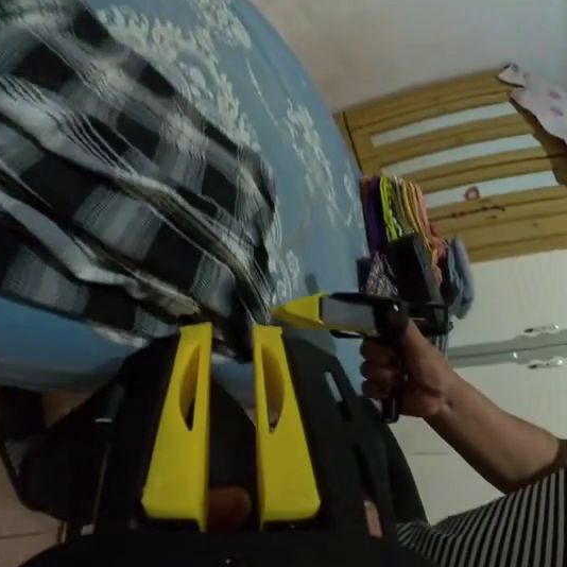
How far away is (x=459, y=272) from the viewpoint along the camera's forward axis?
5.148 feet

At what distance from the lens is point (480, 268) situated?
198.7 cm

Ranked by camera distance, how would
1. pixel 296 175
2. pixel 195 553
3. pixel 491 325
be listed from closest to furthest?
pixel 195 553
pixel 296 175
pixel 491 325

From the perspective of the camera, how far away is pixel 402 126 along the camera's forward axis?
2735 mm

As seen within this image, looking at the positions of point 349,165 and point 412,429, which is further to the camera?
point 412,429

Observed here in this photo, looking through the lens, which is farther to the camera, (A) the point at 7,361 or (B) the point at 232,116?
(B) the point at 232,116

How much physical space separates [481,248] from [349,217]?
1.659 metres

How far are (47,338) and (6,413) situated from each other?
0.599 m

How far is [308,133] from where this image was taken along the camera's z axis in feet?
2.699

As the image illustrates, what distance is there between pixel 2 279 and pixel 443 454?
92.30 inches

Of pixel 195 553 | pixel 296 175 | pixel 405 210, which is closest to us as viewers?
pixel 195 553

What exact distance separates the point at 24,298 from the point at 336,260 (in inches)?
27.64

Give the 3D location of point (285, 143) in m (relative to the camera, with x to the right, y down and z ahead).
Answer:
(0.012, -0.303, 0.625)

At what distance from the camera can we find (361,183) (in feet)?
4.672

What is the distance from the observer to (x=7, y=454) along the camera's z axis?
39.2cm

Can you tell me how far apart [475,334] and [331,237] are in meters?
1.678

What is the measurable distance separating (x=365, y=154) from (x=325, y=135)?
2094mm

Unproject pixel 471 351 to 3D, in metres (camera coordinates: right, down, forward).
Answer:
(1.312, 0.405, 1.832)

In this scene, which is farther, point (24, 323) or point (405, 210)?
point (405, 210)

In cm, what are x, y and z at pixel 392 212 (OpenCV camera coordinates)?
(47.2, -31.1, 126.6)

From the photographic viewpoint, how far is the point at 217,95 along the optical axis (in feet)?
1.370

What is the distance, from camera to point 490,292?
74.47 inches

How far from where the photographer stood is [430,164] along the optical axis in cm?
249.7
